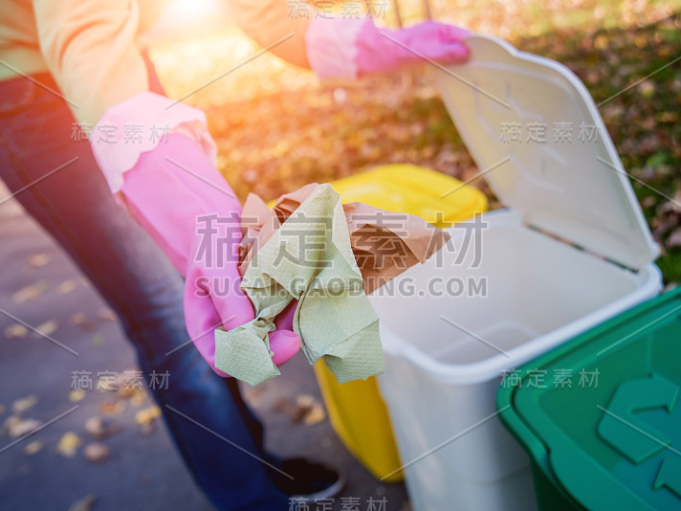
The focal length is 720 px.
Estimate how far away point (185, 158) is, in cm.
76.1
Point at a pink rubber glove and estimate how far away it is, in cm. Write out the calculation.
Location: (190, 250)
Edges: (156, 146), (274, 363)
Apparent size = sqrt((274 - 156)^2 + (363 - 146)^2) = 247 px
Physical size: about 25.6 cm
Distance = focal length * physical size / apparent size = 720 * 25.6 / 247 = 74.6 cm
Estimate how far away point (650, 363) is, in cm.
81.2
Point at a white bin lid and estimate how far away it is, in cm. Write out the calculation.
Location: (555, 165)
Edges: (469, 40), (645, 264)
Apparent size = sqrt((645 - 469)^2 + (264 - 40)^2) = 285 px
Physical size: about 37.6 cm
Distance = focal length * physical size / apparent size = 720 * 37.6 / 285 = 95.0 cm
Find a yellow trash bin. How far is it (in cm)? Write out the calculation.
Location: (365, 396)
Edges: (357, 456), (420, 166)
Apparent size = sqrt((420 - 357)^2 + (456 - 166)^2) = 297 px
Physical size: about 47.7 cm
Distance = focal length * physical size / apparent size = 720 * 47.7 / 297 = 115.6 cm
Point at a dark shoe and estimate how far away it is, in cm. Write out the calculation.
Location: (309, 480)
Edges: (275, 476), (343, 485)
Apparent size = sqrt((343 - 275)^2 + (485 - 476)^2) = 69 px
Physical size: about 11.7 cm
Distance = focal length * physical size / apparent size = 720 * 11.7 / 69 = 122.1 cm
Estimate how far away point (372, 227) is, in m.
0.687
